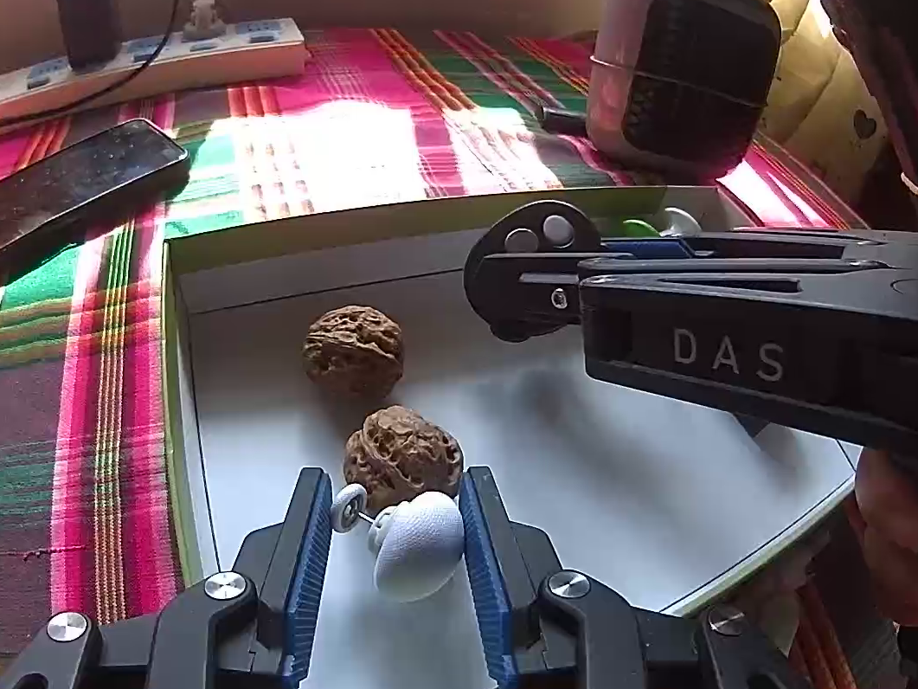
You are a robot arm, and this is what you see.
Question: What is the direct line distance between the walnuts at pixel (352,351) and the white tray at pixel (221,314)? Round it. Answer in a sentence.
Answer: The real-world distance between the walnuts and the white tray is approximately 6 centimeters.

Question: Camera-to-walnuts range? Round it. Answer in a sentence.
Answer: The z-distance from the camera to the walnuts is 15 centimeters.

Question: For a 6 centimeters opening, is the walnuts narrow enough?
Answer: yes

